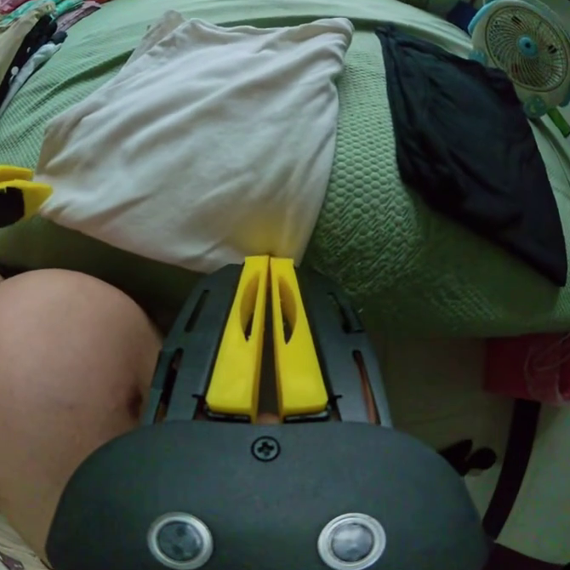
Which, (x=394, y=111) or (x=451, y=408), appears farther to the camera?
(x=451, y=408)

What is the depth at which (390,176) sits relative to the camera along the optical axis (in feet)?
0.569

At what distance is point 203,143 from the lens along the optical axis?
0.154 metres

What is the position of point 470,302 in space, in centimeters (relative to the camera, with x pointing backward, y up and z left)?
(-19.9, -2.0, -18.6)

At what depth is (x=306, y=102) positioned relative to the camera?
17.3cm

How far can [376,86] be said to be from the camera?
0.207m

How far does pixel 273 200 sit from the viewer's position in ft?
0.524

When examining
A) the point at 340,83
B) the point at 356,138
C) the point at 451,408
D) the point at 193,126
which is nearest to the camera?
the point at 193,126

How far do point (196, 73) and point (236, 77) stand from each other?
4.3 centimetres

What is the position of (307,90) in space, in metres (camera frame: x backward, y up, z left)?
(-0.175, 0.179, -0.024)

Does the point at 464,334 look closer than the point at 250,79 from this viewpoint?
No

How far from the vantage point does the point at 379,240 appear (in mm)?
178

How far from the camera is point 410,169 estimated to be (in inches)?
6.46

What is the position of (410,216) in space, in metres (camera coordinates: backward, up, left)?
(-0.175, 0.054, -0.103)

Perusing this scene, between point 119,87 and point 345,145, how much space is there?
248 mm

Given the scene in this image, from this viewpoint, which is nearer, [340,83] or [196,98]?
[196,98]

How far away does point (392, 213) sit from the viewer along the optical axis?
174mm

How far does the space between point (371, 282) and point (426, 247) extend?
5.7 centimetres

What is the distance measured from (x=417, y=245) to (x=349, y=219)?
6.4 centimetres

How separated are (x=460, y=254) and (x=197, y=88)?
0.283 m

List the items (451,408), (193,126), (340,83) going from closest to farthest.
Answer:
1. (193,126)
2. (340,83)
3. (451,408)

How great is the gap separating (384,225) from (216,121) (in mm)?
159

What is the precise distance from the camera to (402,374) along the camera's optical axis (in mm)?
662
